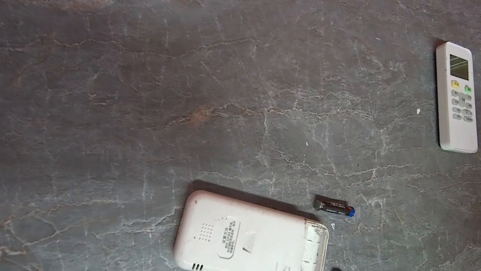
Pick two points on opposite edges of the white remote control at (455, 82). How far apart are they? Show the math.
Real size ≈ 13.2 cm
Edges: (453, 43), (459, 152)
Size in pixels = √((459 - 453)² + (152 - 43)²) = 109 px
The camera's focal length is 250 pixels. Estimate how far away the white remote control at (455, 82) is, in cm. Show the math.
Depth = focal length · real size / size in pixels = 250 · 13.2 / 109 = 30.3 cm
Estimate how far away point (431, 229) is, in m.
0.29
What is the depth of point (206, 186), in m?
0.20
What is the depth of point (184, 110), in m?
0.20
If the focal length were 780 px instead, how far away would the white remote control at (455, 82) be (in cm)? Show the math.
Depth = focal length · real size / size in pixels = 780 · 13.2 / 109 = 94.5 cm
